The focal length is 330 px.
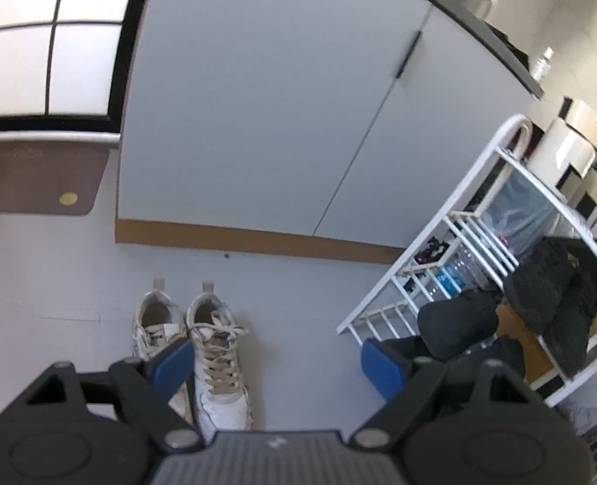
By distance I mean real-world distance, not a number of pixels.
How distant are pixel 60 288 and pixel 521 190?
4.327 feet

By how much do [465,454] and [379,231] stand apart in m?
0.882

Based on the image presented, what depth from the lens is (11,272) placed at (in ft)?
1.629

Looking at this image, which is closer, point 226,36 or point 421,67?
point 226,36

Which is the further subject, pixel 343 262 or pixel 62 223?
pixel 343 262

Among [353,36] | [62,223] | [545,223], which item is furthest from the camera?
[545,223]

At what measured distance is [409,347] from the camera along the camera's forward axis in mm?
639

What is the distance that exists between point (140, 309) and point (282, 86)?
478mm

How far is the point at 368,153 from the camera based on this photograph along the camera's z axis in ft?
2.317

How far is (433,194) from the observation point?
85.1 centimetres

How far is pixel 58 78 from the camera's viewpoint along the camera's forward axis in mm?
745

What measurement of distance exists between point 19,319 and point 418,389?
68.8cm

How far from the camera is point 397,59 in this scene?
55.7 centimetres

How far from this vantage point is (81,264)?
1.967ft

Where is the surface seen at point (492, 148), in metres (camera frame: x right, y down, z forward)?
(0.345, -0.171, 0.480)

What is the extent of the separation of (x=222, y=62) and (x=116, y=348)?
550mm

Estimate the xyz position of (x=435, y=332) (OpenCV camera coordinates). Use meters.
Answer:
(0.240, 0.153, 0.509)

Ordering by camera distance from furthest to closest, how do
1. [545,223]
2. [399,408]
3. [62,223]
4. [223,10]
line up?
1. [545,223]
2. [62,223]
3. [223,10]
4. [399,408]

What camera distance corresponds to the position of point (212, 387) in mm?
464

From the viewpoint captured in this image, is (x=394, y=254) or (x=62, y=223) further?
(x=394, y=254)

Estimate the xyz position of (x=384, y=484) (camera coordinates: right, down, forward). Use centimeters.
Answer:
(1.6, 4.2, 4.3)

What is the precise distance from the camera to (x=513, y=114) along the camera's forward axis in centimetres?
72.1

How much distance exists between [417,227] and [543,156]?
55.2cm
